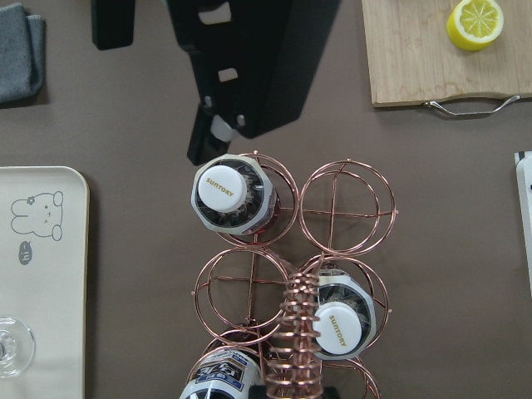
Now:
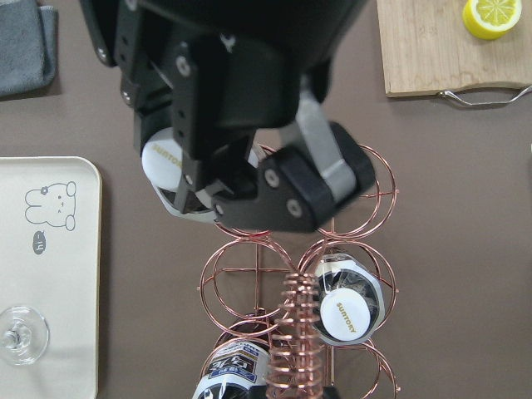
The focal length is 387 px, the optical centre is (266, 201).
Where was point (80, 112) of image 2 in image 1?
[67, 122]
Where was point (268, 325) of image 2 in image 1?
[258, 336]
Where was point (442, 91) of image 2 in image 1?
[427, 102]
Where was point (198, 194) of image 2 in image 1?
moved
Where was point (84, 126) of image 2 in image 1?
[71, 136]
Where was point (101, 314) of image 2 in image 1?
[88, 325]
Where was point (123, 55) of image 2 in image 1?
moved
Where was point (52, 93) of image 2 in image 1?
[39, 102]
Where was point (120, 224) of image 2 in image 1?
[107, 233]
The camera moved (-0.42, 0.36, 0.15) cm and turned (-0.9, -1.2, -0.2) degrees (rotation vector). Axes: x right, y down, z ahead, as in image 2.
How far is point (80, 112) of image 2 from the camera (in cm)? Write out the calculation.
Match in image 1: (67, 122)
Lens distortion: small
Without the rotation = (67, 122) rotated by (0.9, 1.2, 0.2) degrees = (77, 116)
Shift in y = 116 − 112 = 4 px, too small to triangulate
Depth by eye ≈ 47.9 cm
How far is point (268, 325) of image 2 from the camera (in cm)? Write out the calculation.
Match in image 1: (258, 336)
Lens distortion: small
Without the rotation = (258, 336) rotated by (0.9, 1.2, 0.2) degrees = (266, 329)
Shift in y = 329 − 325 = 4 px, too small to triangulate
Depth by eye ≈ 38.8 cm
